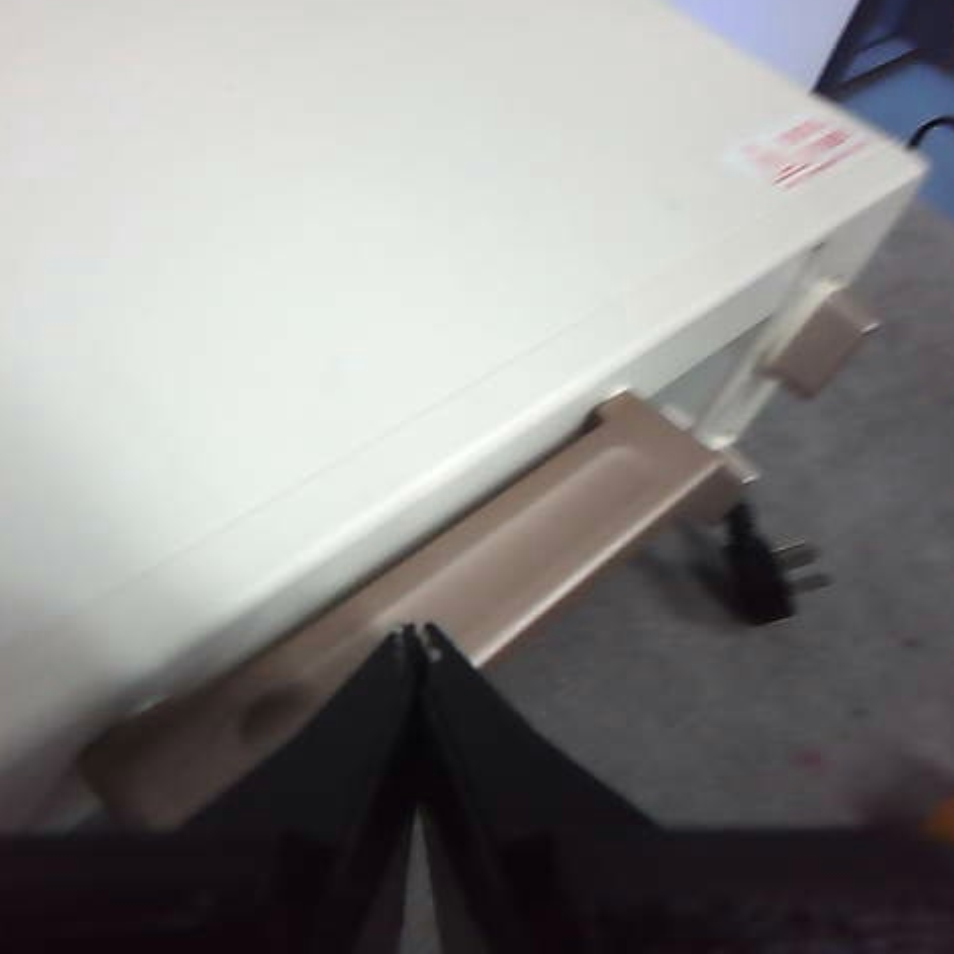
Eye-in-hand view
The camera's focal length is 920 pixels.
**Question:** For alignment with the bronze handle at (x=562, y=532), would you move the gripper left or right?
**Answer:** Right.

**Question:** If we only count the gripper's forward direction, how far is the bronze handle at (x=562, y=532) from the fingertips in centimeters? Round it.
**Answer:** 6 centimeters.

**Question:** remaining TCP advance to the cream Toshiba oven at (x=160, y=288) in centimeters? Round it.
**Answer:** 8 centimeters.

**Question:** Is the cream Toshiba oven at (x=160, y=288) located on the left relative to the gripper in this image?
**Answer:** Yes.

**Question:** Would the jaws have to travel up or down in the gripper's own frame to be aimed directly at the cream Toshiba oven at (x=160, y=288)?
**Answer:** Up.

